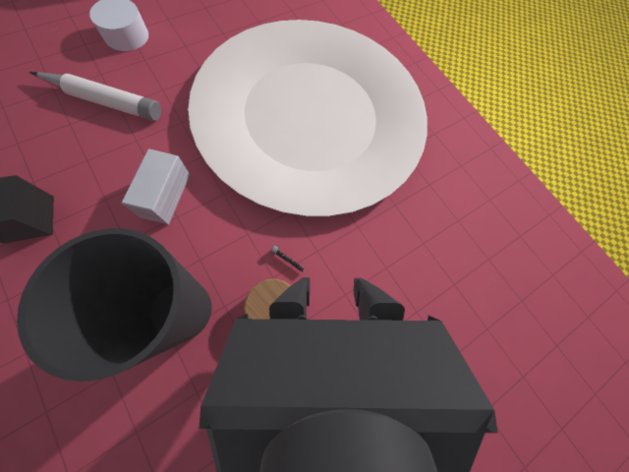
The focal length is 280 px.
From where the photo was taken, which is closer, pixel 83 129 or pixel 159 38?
pixel 83 129

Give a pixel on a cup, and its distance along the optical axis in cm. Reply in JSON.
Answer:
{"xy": [108, 305], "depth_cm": 17.1}

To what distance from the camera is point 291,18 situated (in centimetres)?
33.3

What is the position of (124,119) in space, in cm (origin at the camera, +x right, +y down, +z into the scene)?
(-18.3, -11.2, 26.9)

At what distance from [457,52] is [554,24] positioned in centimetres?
68.0

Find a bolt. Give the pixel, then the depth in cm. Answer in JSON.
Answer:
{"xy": [285, 258], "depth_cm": 23.6}

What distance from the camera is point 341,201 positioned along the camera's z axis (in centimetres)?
25.0

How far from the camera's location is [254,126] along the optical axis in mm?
276

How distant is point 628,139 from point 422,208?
180.9 centimetres

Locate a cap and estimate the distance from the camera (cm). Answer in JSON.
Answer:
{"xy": [119, 24], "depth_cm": 27.5}

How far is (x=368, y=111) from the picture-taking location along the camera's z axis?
29.6cm

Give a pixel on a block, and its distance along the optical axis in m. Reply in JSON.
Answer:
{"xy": [156, 187], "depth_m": 0.218}

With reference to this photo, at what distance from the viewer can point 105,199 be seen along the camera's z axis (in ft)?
0.798

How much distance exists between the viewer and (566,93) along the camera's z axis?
1.387m

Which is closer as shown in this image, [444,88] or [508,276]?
[508,276]

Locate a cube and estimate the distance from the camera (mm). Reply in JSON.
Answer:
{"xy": [24, 210], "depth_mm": 207}

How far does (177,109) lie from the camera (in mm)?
278

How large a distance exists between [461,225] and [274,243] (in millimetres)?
179

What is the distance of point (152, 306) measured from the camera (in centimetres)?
21.7

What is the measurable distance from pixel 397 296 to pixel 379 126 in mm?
173

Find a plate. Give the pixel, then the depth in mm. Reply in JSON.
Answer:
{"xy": [308, 117], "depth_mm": 286}

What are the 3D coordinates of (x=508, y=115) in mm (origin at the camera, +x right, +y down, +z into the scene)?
(908, -563, 1306)

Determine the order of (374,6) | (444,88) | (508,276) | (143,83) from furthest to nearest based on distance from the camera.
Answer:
(374,6) > (444,88) > (143,83) > (508,276)
